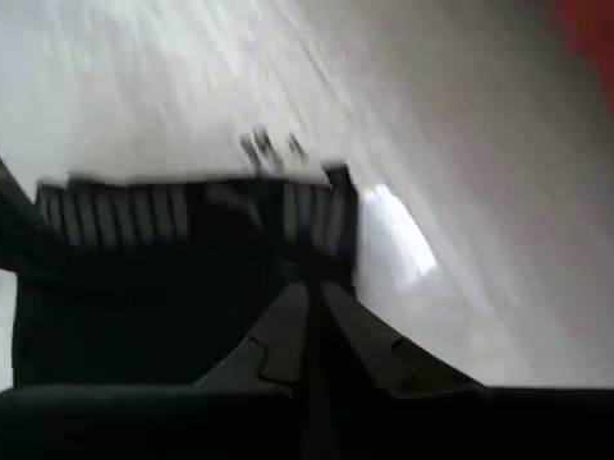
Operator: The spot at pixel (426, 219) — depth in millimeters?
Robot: 212 mm.
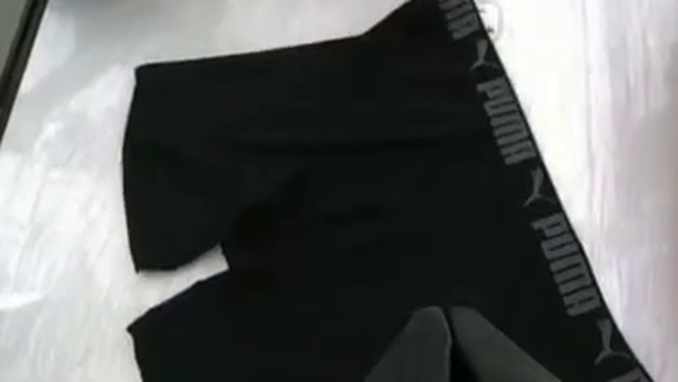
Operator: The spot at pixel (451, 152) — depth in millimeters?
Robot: 495 mm.
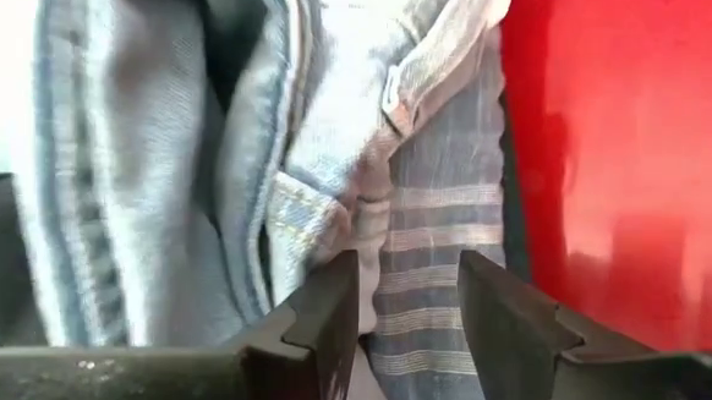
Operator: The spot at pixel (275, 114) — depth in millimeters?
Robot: 100 mm.
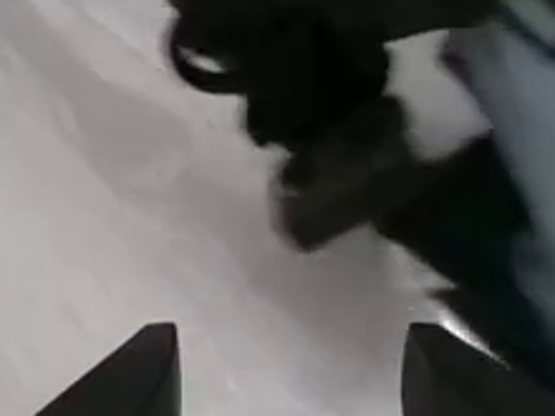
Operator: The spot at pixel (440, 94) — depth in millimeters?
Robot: 443 mm.
